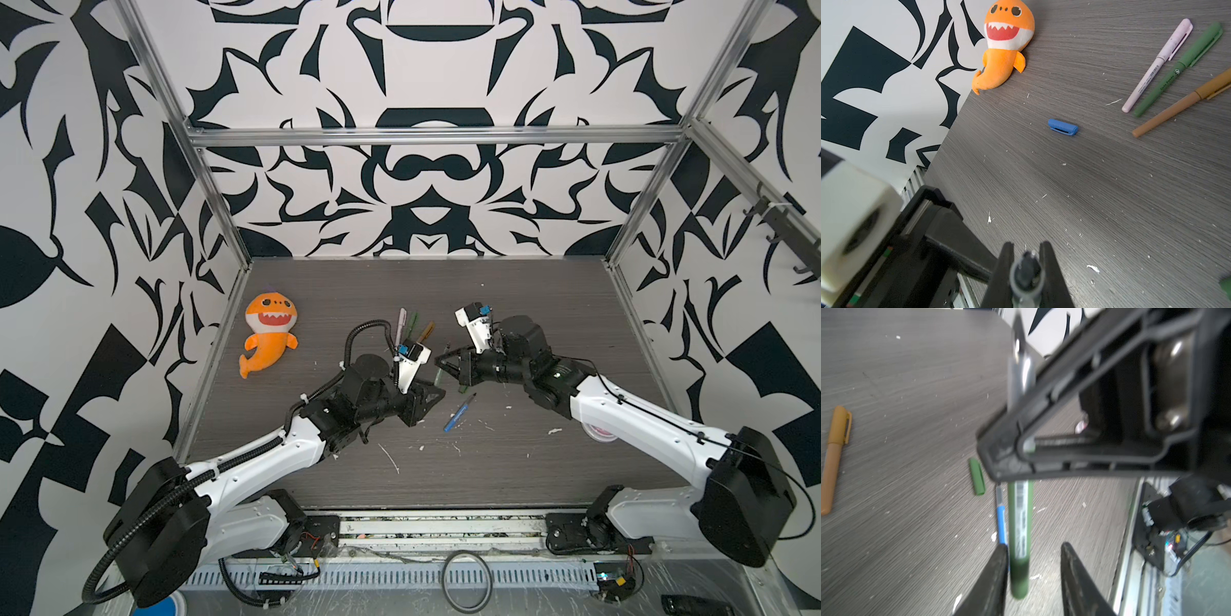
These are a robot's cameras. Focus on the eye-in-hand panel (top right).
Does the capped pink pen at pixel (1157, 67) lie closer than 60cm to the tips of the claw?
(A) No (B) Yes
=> (B)
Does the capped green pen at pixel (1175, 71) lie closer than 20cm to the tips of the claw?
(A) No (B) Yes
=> (A)
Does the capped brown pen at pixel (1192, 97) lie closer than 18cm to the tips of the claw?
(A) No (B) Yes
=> (A)
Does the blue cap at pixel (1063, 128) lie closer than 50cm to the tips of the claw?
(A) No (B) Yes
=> (B)
